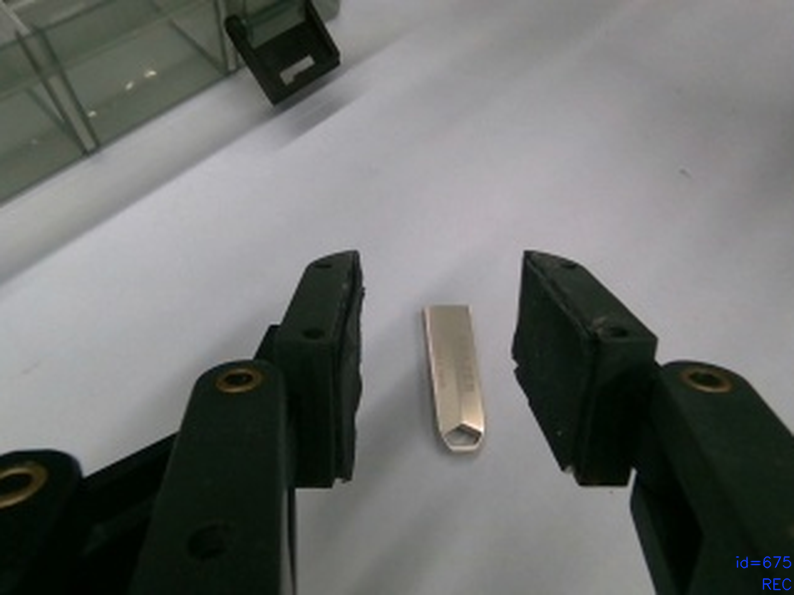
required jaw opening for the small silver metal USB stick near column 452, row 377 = 12mm
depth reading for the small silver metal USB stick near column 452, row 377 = 138mm
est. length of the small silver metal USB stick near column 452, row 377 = 38mm
